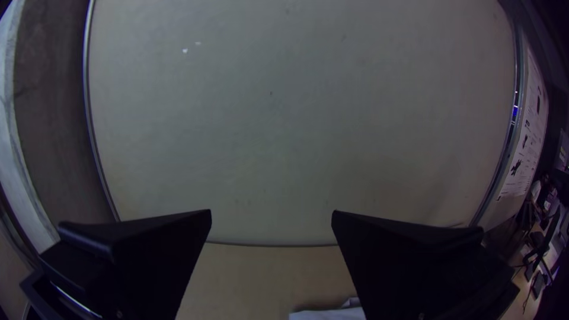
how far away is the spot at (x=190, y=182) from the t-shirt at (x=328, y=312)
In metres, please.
0.437
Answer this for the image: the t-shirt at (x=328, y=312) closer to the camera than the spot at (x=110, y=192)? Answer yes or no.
yes
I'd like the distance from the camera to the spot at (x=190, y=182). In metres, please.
0.454
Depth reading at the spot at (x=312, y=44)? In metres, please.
0.342
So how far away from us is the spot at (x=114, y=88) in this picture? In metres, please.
0.339
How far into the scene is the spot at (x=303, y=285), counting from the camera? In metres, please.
0.414
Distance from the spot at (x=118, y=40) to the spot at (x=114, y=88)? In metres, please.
0.112
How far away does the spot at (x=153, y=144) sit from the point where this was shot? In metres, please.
0.406
